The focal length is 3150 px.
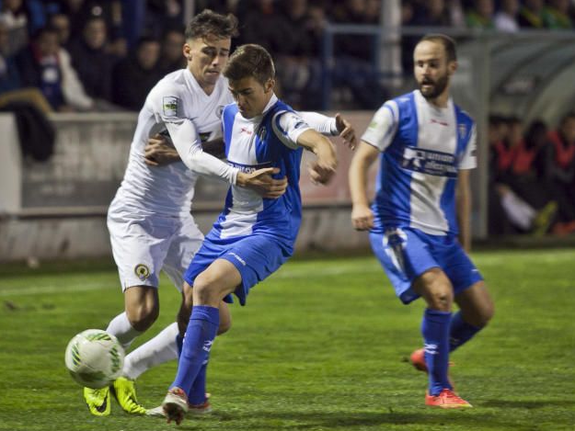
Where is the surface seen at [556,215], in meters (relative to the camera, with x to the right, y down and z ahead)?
(2.90, 0.00, 33.95)

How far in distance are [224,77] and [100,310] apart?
26.9ft

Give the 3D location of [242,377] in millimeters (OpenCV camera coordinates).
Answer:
(-232, 835, 16230)

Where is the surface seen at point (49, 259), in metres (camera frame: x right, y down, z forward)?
(-2.17, 0.40, 28.76)

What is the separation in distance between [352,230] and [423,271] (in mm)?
17363

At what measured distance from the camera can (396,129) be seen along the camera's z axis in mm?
15054

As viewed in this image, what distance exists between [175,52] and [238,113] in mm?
16281

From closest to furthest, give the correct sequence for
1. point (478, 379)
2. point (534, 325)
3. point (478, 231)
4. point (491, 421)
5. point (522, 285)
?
1. point (491, 421)
2. point (478, 379)
3. point (534, 325)
4. point (522, 285)
5. point (478, 231)

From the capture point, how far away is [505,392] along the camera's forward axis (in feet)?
50.0

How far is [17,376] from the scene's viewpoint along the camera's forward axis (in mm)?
16302

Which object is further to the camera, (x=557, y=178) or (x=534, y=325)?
(x=557, y=178)

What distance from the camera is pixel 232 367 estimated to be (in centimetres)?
1698

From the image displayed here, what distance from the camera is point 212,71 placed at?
550 inches

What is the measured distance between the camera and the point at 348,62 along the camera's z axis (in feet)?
108

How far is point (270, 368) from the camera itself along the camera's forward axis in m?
16.9

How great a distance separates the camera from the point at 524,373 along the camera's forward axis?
16526mm

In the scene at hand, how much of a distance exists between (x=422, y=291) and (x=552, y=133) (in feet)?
63.8

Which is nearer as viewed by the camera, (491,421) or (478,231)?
(491,421)

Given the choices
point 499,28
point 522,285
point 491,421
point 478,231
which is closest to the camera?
point 491,421

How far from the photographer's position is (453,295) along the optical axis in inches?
579

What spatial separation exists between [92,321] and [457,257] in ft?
21.6

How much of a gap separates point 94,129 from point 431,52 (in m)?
14.4

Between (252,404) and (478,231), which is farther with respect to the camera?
(478,231)
